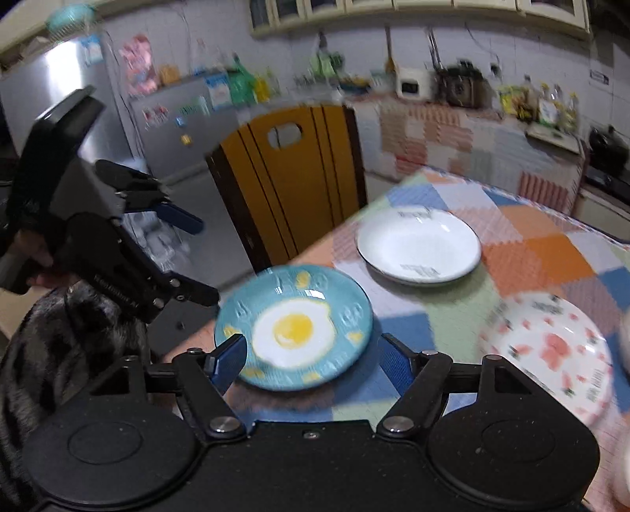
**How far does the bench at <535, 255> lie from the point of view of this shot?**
Depth: 40.8 centimetres.

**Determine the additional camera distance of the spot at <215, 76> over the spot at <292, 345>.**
Approximately 65.4 centimetres.

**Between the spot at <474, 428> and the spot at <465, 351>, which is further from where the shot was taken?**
the spot at <465, 351>

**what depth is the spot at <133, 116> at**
The depth is 91.2 centimetres.

